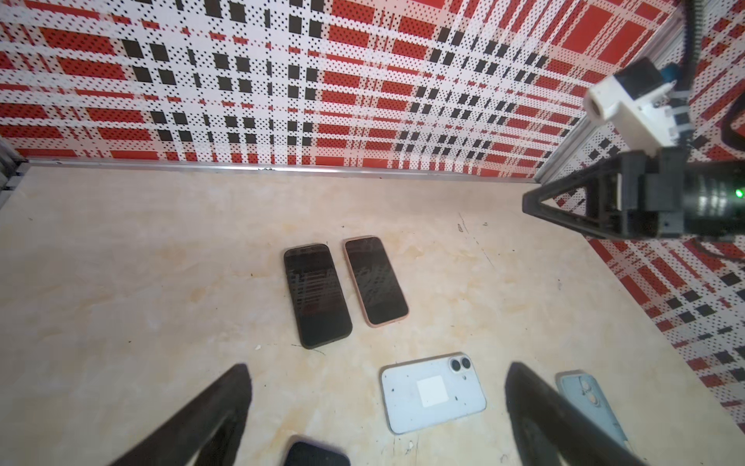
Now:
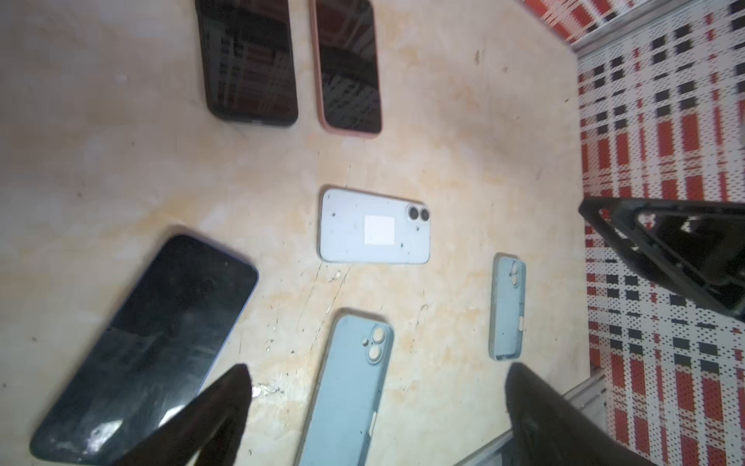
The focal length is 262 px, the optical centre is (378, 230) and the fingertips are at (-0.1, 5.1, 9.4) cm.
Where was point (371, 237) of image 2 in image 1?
[427, 400]
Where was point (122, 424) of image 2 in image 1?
out of view
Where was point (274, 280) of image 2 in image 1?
[362, 464]
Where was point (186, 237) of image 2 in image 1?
[300, 443]
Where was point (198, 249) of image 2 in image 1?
[308, 451]
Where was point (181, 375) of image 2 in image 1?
out of view
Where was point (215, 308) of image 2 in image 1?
out of view
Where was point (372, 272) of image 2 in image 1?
[439, 433]
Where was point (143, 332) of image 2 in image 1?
out of view
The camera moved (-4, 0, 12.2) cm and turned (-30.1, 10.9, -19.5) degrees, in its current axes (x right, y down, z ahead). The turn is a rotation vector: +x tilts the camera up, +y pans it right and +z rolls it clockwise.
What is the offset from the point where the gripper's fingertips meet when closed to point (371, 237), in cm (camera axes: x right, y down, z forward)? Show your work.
In image 1: (427, 400)
Lens distortion: small, but non-square pixels can throw off triangulation
Depth ≈ 29.0 cm
Right of the camera = (x − centre x) × depth ÷ focal length = (371 − 378) × 29.0 ÷ 262 = -0.8 cm
Down from the camera = (y − centre y) × depth ÷ focal length = (237 − 230) × 29.0 ÷ 262 = 0.8 cm
From the fingertips = (right, down, depth) − fingertips = (-0.8, 0.8, 29.0) − (-0.1, 5.1, 9.4) = (-0.7, -4.3, 19.6) cm
Between the fingers? no
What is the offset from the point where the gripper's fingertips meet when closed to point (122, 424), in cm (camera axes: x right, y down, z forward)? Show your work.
In image 1: out of view, so can't triangulate
Depth ≈ 17.7 cm
Right of the camera ≈ -17.3 cm
Down from the camera ≈ 12.2 cm
From the fingertips = (right, down, depth) − fingertips = (-17.3, 12.2, 17.7) − (-0.1, 5.1, 9.4) = (-17.2, 7.1, 8.3) cm
Between the fingers? no
